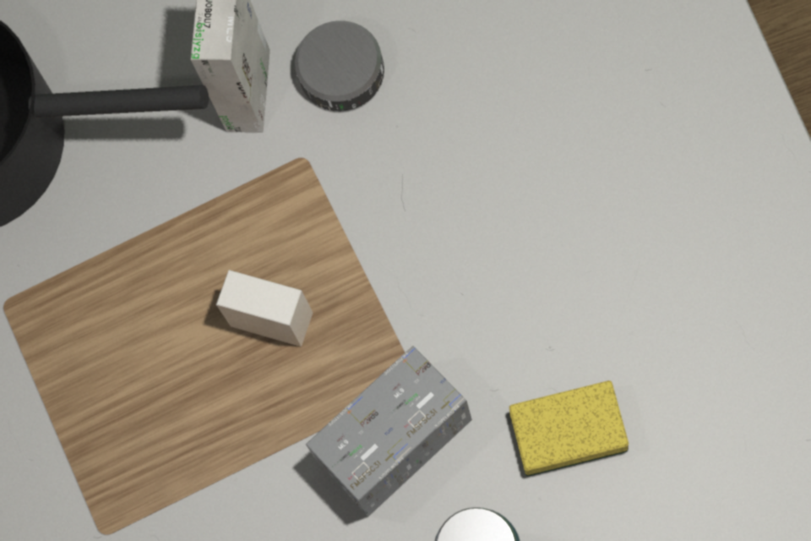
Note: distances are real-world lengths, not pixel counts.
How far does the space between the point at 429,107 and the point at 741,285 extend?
0.347 m

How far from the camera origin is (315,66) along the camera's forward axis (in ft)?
6.118

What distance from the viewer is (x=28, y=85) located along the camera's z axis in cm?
192.2

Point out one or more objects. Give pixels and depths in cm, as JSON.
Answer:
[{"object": "sponge", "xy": [568, 428], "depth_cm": 173.9}]

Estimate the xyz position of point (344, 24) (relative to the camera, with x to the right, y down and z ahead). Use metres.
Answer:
(-0.060, -0.240, 1.875)

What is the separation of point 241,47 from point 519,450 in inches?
17.66

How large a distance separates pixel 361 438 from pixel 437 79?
1.275 feet

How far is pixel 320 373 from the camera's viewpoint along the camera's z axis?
1.806 meters

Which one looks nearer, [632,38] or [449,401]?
[449,401]

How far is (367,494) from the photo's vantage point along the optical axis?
5.552ft

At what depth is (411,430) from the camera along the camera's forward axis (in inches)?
67.02

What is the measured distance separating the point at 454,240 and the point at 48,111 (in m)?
0.400

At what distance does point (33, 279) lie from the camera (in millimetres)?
1864

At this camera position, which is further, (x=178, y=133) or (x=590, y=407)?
(x=178, y=133)

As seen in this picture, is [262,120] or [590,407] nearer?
[590,407]

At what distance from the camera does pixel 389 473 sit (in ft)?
5.573

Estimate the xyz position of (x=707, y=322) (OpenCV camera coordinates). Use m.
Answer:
(0.281, 0.048, 1.787)

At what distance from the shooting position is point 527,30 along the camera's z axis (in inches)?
74.53
